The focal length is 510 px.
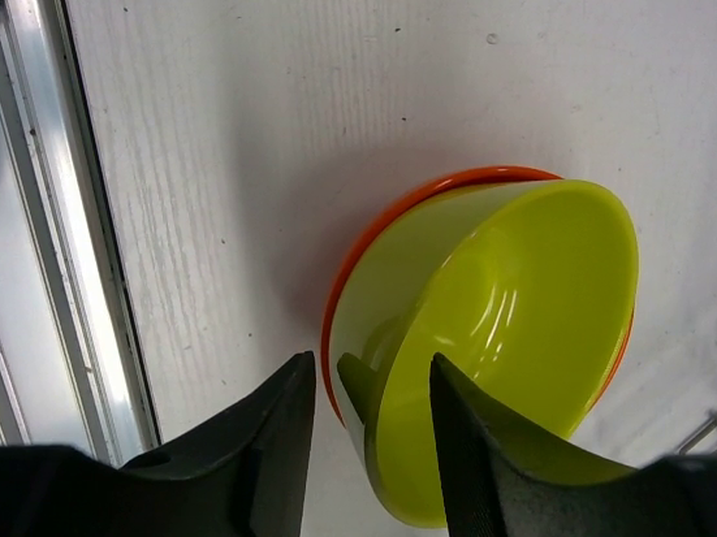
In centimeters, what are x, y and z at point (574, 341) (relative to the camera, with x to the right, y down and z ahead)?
(7.9, 2.7, 18.4)

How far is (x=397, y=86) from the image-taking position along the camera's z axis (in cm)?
19.4

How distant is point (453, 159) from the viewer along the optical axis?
207mm

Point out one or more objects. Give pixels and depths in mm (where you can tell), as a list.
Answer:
- yellow-green bowl [519, 325]: 196 mm
- white table [272, 117]: 188 mm
- orange bowl [383, 221]
- metal rail [51, 221]: 179 mm

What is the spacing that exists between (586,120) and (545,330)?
0.093 metres

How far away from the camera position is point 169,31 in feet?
0.567

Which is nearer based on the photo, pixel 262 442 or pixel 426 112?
pixel 262 442

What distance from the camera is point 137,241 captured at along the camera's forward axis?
191 mm

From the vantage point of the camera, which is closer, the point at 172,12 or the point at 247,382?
the point at 172,12

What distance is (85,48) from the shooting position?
16.9cm

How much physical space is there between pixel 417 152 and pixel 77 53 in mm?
122

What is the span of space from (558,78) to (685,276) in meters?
0.125

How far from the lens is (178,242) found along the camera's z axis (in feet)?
0.637

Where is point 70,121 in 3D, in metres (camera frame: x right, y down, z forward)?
(-0.096, -0.049, 0.173)

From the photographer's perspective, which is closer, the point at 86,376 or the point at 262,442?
the point at 262,442

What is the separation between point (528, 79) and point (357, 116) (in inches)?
2.82

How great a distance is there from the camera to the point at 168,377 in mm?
210

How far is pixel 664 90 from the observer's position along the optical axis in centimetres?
21.8
